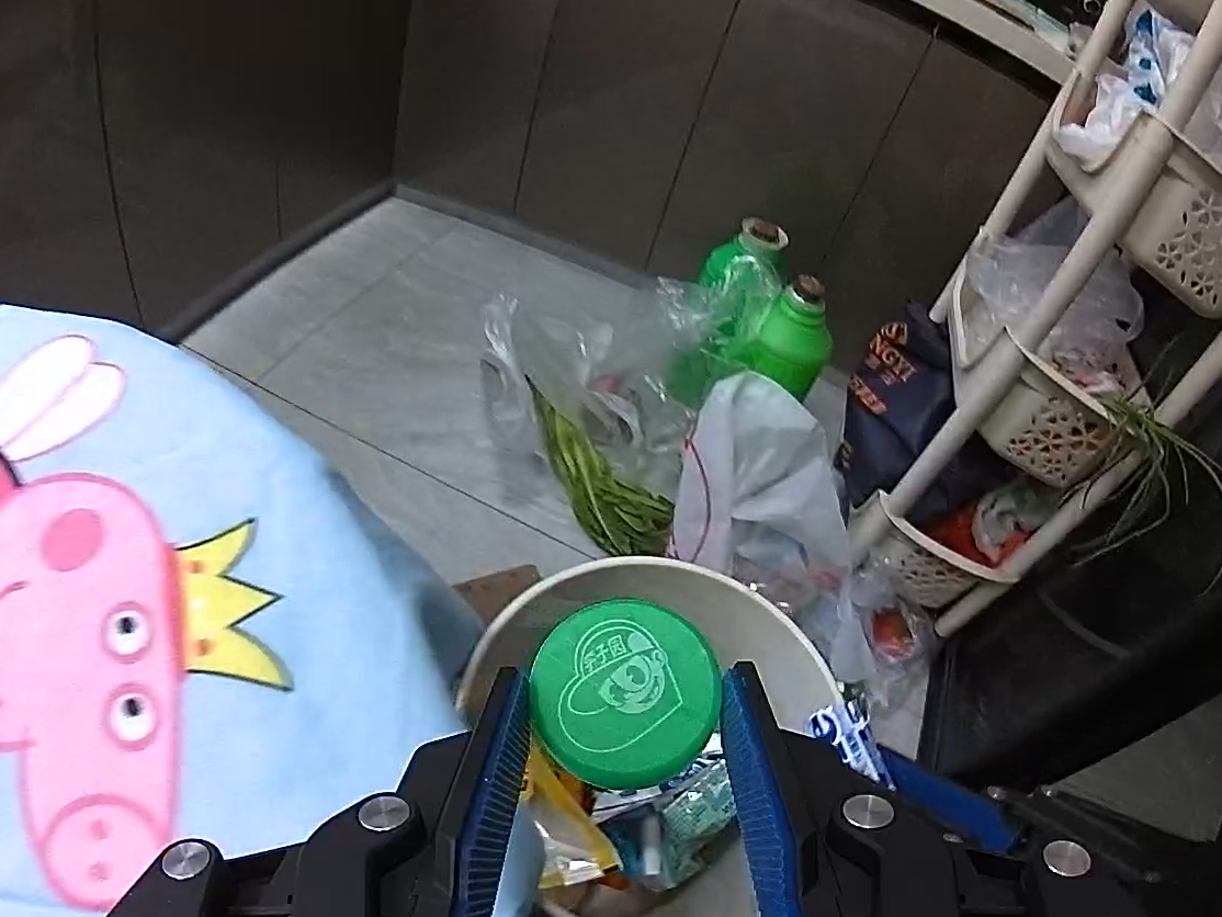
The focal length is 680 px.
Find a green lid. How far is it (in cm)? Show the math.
Location: (623, 682)
Endpoints: (624, 599), (624, 788)
Size in pixels = 788 − 599 = 189 px
Physical size ≈ 3.5 cm
Distance = focal length × physical size ÷ size in pixels = 680 × 3.5 ÷ 189 = 12.6 cm
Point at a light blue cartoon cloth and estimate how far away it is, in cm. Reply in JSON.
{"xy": [81, 613], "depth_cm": 16.4}
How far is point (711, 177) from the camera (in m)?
1.065
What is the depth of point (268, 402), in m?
0.926
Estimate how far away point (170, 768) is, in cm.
15.0
